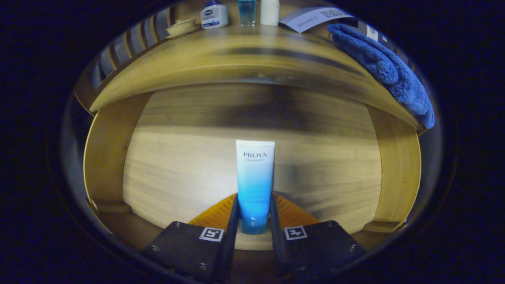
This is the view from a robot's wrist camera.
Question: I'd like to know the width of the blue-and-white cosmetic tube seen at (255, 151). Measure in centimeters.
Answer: 3.3 cm

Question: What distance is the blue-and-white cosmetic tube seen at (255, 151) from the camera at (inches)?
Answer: 4.4 in

